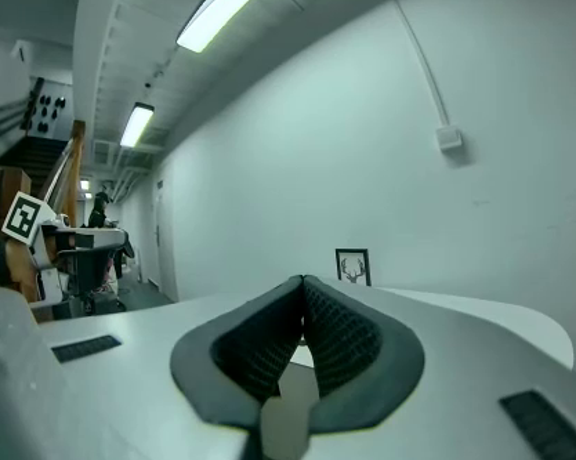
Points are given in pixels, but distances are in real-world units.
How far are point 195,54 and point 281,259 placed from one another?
6.089ft

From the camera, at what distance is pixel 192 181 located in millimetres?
2193

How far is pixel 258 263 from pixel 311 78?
49.76 inches

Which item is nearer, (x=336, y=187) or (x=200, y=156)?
(x=336, y=187)

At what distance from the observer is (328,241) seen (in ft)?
3.544

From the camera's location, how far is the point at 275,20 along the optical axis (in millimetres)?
1058

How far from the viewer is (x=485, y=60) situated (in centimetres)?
43.0

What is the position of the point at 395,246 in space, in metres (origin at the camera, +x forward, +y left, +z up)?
(0.845, -0.458, -0.086)

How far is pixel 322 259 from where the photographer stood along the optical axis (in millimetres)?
1116

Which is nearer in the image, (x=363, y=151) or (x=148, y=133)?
(x=363, y=151)

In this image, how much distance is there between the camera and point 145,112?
1.683 metres

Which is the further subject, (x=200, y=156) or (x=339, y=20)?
(x=200, y=156)

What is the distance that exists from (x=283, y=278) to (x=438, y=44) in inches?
58.85

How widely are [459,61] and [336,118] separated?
0.641m

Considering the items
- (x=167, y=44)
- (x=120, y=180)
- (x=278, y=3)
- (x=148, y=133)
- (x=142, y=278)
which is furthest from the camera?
(x=142, y=278)

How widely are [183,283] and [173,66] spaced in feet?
8.168

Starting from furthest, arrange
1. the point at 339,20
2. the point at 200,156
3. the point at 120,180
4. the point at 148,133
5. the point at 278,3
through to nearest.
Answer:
the point at 120,180 > the point at 148,133 > the point at 200,156 > the point at 278,3 > the point at 339,20

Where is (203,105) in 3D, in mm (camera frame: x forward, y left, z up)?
(1980, 977, 1334)

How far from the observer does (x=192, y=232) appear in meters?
2.259

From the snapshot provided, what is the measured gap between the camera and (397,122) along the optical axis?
74.7 cm

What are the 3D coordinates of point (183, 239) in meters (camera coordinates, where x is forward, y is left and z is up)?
(2.490, 1.281, -0.155)

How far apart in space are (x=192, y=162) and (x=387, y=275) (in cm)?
220.8

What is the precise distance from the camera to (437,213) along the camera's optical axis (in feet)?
2.322
